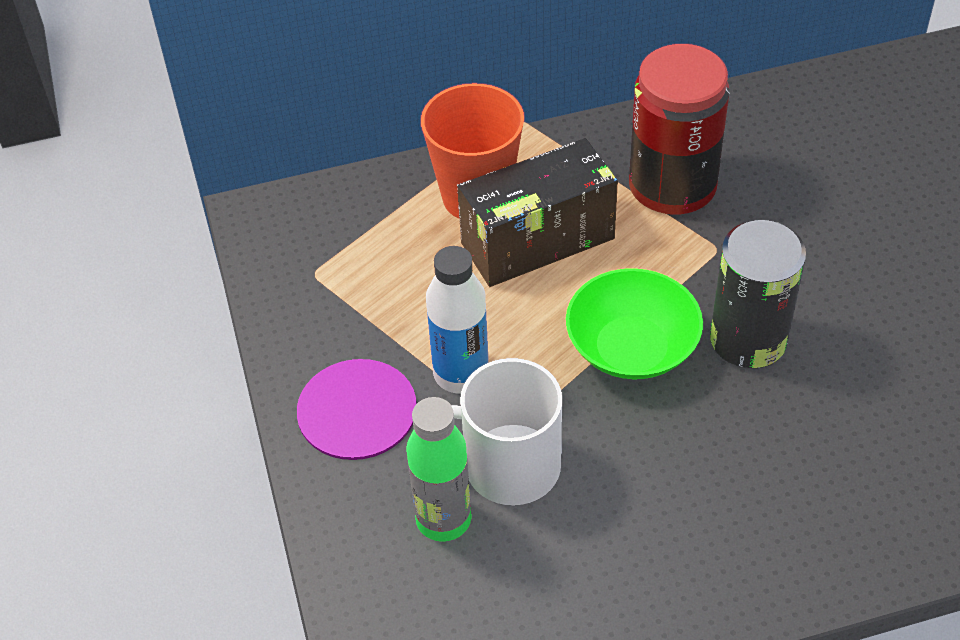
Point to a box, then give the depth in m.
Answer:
(537, 211), 1.274 m

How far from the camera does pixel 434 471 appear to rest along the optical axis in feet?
3.56

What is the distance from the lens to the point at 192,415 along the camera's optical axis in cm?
226.7

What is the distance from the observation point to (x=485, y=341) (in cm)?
121.9

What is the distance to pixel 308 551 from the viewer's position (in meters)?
1.16

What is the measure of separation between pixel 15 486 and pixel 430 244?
1105mm

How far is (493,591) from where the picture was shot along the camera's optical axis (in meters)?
1.13

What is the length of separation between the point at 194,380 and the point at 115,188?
0.46m

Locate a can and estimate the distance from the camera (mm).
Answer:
(756, 293), 1175 mm

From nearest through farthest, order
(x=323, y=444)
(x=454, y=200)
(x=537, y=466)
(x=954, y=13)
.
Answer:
(x=537, y=466)
(x=323, y=444)
(x=454, y=200)
(x=954, y=13)

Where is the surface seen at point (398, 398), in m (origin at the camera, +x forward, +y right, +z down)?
(1.245, -0.069, 0.066)

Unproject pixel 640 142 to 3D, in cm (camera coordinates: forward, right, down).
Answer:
(131.8, 14.3, -15.8)

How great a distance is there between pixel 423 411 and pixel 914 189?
1.890 feet

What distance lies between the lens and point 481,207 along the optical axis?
1277 millimetres

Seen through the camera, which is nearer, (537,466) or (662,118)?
(537,466)

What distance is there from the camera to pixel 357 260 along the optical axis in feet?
4.42

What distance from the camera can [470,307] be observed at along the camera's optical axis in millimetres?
1170

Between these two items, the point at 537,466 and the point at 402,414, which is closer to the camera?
the point at 537,466

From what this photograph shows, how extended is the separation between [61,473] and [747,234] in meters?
1.35
